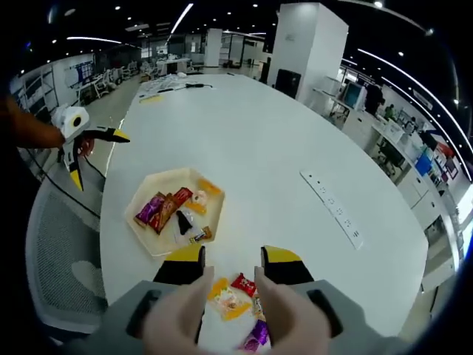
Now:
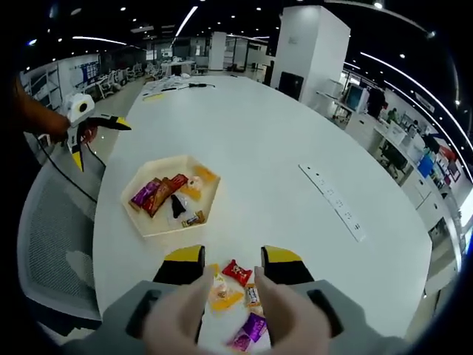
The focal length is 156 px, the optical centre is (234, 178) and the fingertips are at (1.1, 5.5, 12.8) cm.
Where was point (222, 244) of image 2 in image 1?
[229, 258]
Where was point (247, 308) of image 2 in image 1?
[255, 316]
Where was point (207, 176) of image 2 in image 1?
[211, 190]
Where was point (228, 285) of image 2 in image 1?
[237, 297]
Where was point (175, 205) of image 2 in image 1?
[181, 221]
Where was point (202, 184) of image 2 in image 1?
[207, 198]
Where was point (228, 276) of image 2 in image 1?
[236, 288]
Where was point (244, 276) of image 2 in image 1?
[252, 288]
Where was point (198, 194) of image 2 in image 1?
[203, 209]
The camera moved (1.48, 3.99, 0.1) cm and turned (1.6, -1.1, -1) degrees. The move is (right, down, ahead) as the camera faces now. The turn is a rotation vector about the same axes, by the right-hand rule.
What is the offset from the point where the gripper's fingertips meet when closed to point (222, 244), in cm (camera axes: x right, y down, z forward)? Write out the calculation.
In image 1: (229, 258)
Lens distortion: too large to triangulate
Depth ≈ 26.2 cm
Right of the camera ≈ -2.3 cm
Down from the camera ≈ 11.8 cm
From the fingertips = (right, down, depth) - fingertips = (-2.3, 11.8, 26.2) - (1.1, 5.5, 12.8) = (-3.4, 6.3, 13.4) cm
Between the fingers? no
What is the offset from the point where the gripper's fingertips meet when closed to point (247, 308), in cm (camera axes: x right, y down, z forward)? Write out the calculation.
In image 1: (255, 316)
Lens distortion: too large to triangulate
Depth ≈ 17.8 cm
Right of the camera ≈ 2.1 cm
Down from the camera ≈ 20.1 cm
From the fingertips = (right, down, depth) - fingertips = (2.1, 20.1, 17.8) - (1.1, 5.5, 12.8) = (1.0, 14.6, 5.0) cm
Between the fingers? no
